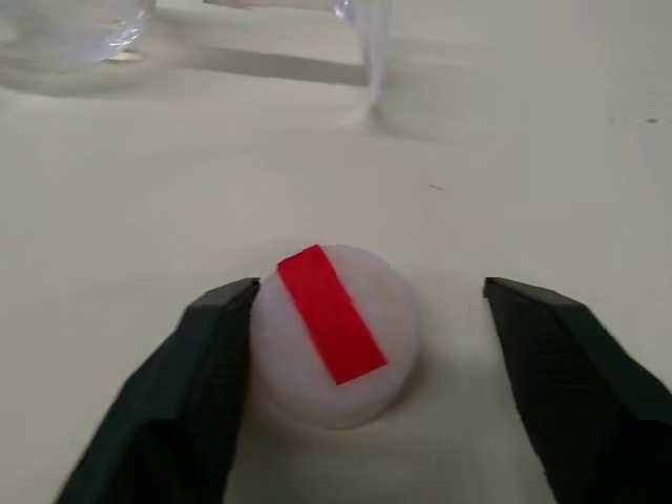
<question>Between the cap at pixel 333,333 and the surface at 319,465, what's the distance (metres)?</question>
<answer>approximately 0.03 m</answer>
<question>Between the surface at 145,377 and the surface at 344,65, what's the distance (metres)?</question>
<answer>approximately 0.15 m</answer>
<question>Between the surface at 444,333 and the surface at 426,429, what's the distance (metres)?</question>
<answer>approximately 0.02 m</answer>
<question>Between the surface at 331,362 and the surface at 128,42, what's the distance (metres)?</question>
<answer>approximately 0.16 m</answer>
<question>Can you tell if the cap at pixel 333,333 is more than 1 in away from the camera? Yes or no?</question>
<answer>yes</answer>
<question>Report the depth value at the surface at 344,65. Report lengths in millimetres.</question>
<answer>approximately 169 mm</answer>
